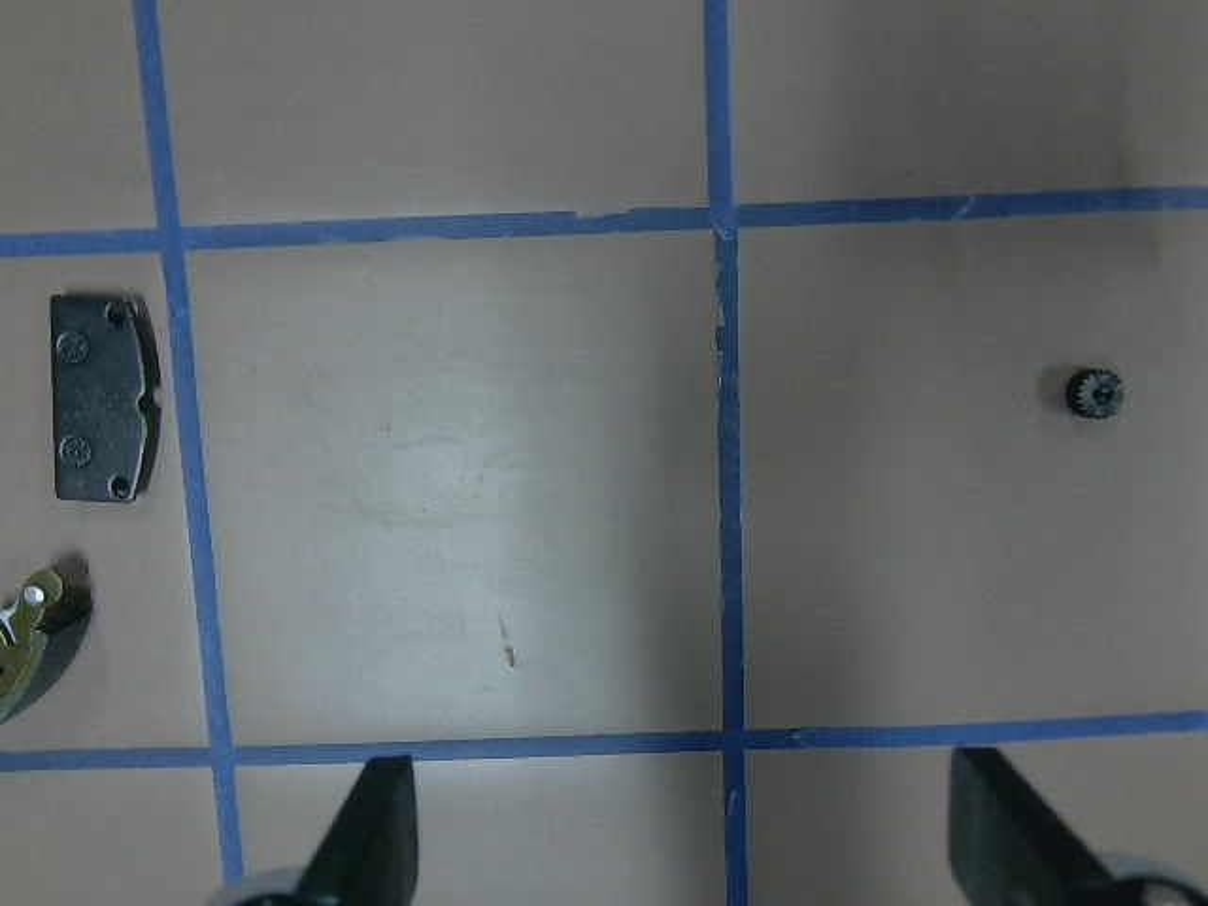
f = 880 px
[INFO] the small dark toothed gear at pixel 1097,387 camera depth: 38.0 cm
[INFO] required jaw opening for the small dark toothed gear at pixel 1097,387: 2.4 cm
